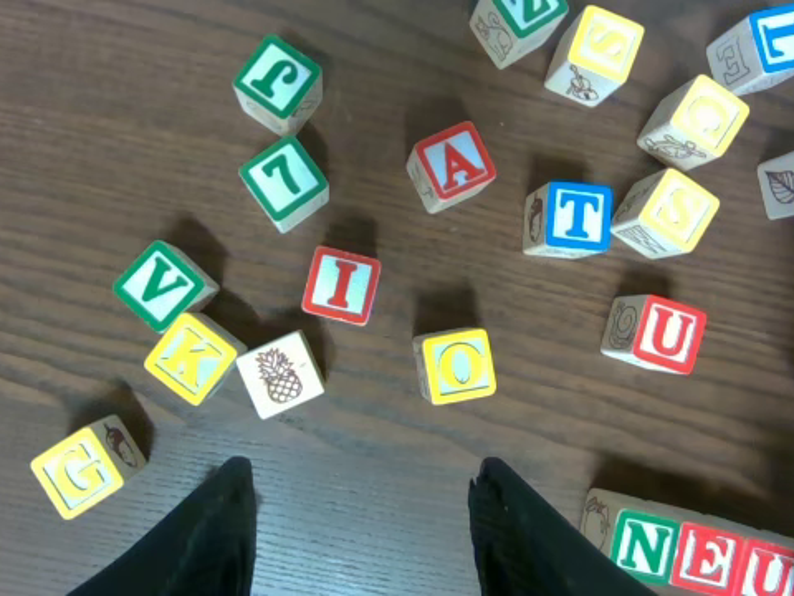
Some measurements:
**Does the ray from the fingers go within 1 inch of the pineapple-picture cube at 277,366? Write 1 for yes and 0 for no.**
0

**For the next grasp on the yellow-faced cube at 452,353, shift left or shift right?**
Right

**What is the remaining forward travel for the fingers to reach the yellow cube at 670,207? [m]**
~0.170 metres

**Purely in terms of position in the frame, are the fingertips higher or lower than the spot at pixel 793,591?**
Higher

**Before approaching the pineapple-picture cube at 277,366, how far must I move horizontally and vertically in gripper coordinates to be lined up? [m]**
0.035 metres left, 0.057 metres down

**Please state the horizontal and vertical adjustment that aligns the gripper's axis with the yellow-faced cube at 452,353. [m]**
0.042 metres right, 0.055 metres down

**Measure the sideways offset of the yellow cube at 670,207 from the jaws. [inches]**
5.7 inches right

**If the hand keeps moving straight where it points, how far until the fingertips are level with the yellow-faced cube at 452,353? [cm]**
~13.3 centimetres

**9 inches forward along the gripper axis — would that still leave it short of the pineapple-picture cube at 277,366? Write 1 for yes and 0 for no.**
0

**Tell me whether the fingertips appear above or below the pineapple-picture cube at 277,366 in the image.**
Below

